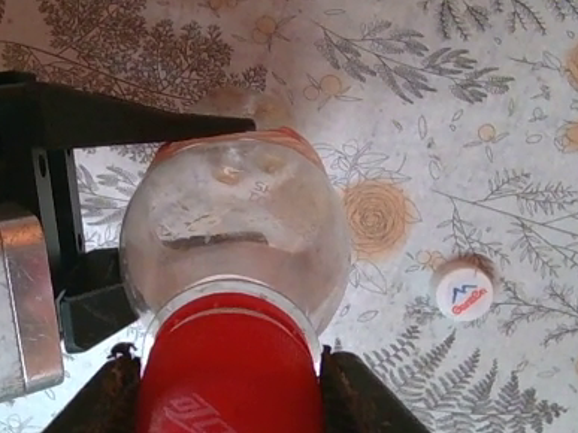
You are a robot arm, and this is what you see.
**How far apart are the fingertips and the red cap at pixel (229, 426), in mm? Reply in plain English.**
Around 12 millimetres, I'd say.

